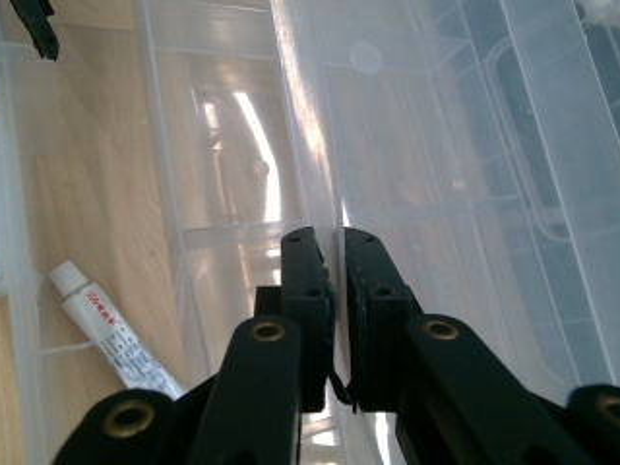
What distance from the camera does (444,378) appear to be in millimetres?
61

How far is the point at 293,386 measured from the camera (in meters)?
0.059

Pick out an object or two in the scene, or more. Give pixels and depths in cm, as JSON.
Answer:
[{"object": "small tube", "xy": [115, 336], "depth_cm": 22.3}]

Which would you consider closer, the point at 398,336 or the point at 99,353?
the point at 398,336

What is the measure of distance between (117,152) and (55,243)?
2.74 inches

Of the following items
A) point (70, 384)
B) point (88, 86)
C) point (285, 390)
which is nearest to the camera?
point (285, 390)

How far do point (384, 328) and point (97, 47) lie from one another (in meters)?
0.293

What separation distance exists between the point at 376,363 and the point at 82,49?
0.965ft

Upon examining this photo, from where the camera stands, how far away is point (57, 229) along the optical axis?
0.240 m

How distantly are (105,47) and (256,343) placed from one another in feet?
0.953

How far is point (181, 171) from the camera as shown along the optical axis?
278 millimetres

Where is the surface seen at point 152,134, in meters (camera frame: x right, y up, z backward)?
(-0.107, 0.066, -0.280)

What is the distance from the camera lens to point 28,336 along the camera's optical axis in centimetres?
14.1

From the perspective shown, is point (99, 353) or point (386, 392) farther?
point (99, 353)

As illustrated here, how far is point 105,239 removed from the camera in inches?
9.87

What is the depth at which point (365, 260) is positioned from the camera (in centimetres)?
9.4

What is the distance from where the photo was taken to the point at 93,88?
271 millimetres

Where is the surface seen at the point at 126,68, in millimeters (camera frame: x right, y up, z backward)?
(-127, 114, -285)
